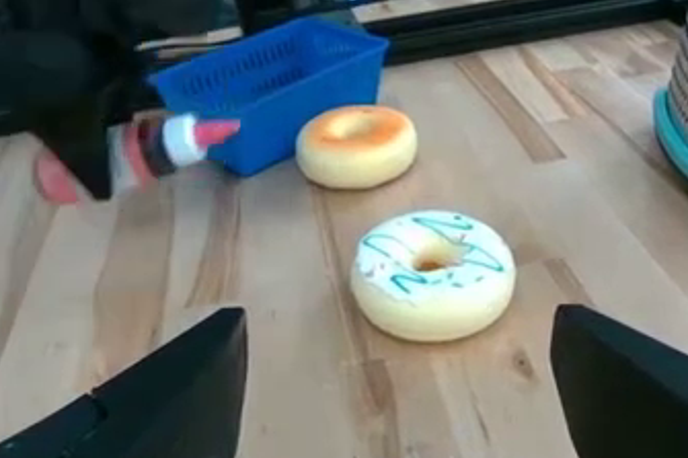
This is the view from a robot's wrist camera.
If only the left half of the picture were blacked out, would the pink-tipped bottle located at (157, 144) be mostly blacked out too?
yes
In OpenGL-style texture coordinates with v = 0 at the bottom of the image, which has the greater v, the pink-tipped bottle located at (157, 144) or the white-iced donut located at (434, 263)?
the pink-tipped bottle
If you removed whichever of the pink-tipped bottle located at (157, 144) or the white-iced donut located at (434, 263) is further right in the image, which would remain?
the pink-tipped bottle
